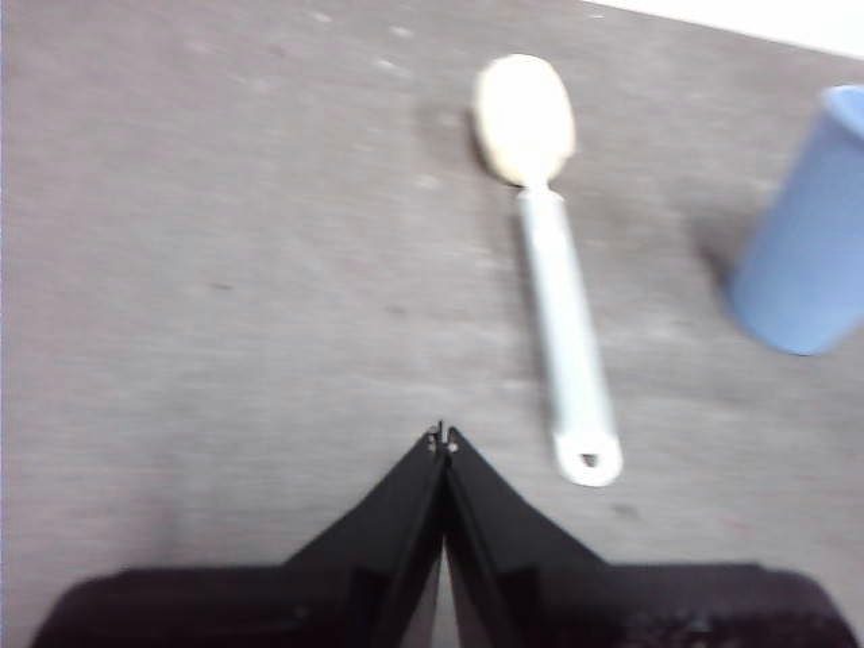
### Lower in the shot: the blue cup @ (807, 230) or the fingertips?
the fingertips

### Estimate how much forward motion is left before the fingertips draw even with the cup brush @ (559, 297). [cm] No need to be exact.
14

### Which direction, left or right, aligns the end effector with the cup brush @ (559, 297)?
right

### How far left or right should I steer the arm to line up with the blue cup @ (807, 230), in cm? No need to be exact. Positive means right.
16

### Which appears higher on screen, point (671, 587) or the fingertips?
the fingertips

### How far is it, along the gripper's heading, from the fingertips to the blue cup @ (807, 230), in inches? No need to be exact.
6

